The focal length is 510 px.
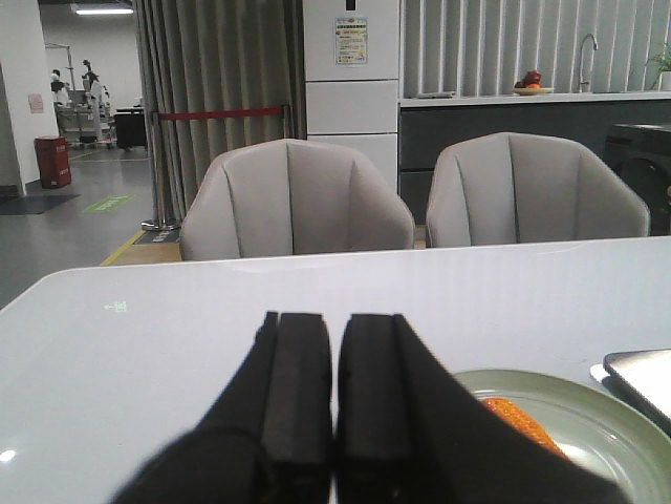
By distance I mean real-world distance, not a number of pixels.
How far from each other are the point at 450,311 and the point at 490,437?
0.603 metres

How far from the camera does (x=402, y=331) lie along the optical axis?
0.102 m

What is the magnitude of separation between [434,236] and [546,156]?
14.07 inches

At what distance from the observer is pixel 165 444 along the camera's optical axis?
0.420 m

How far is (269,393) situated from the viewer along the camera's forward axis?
0.277 feet

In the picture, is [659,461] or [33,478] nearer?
[659,461]

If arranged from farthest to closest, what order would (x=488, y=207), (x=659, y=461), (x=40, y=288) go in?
(x=488, y=207)
(x=40, y=288)
(x=659, y=461)

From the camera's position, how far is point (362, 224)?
1142 millimetres

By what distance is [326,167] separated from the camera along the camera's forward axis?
1.178m

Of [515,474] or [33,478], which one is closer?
[515,474]

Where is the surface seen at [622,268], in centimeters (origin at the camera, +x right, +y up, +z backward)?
(43.8, -6.1, -79.4)

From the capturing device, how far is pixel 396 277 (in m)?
0.774

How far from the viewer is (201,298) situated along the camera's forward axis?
0.711m

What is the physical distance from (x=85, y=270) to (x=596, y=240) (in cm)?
87.0

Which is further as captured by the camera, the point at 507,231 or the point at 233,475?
the point at 507,231

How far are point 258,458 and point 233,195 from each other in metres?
1.085

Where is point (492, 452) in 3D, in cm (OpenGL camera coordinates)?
(2.0, -2.8, -6.6)

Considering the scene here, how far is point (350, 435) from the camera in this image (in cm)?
7.8

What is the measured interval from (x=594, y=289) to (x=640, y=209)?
513mm

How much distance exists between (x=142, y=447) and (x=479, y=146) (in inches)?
41.01

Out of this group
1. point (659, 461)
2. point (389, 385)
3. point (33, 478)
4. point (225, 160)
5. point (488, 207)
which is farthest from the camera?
point (488, 207)

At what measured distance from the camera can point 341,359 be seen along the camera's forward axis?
0.327 feet

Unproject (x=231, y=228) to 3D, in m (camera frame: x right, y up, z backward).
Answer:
(-0.227, 0.001, -1.108)
